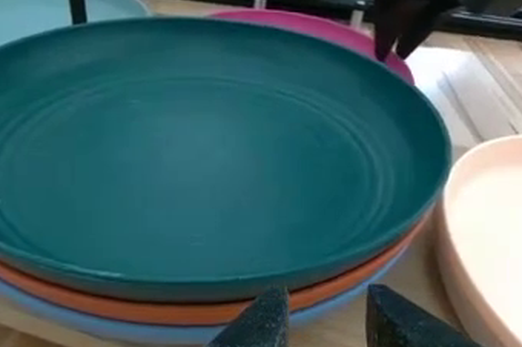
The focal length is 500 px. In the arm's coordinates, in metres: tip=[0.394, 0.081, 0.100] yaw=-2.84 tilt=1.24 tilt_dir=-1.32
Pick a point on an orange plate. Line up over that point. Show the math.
Orange plate: pixel (128, 310)
Where the gripper would land: below the image
Error right in the image ≈ -0.049 m
Error up in the image ≈ 0.013 m
Image right, in the arm's axes = (cos(yaw), sin(yaw)) = (cos(-2.84), sin(-2.84)) = (-0.955, -0.297)
Image up, in the arm's axes = (-sin(yaw), cos(yaw)) = (0.297, -0.955)
Move = error right × image right + error up × image up = -0.049 × (-0.955, -0.297) + 0.013 × (0.297, -0.955) = (0.051, 0.002) m
New position = tip + move = (0.394, 0.081) + (0.051, 0.002) = (0.445, 0.083) m
Length of the move = √(0.051² + 0.002²) = 0.051 m
Lined up before moving (within 0.02 m)? 0.051 ≥ 0.02, so no
